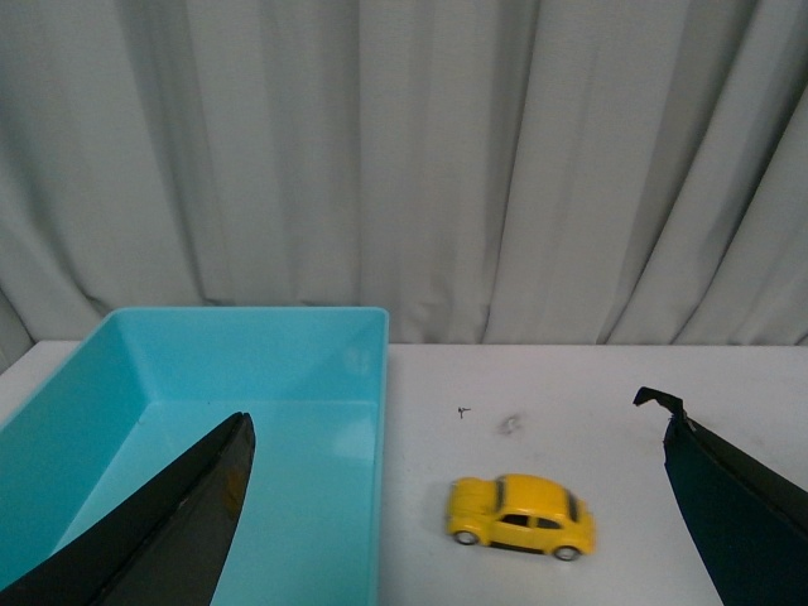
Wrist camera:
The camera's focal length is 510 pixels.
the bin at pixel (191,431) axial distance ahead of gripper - 260 millimeters.
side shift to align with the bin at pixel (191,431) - Left: 200 millimeters.
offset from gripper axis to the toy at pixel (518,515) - Right: 71 millimeters, then down: 229 millimeters.
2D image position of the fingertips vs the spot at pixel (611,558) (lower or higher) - Higher.
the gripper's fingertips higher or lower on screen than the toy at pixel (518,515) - Higher.
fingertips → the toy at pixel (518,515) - 285 millimeters.
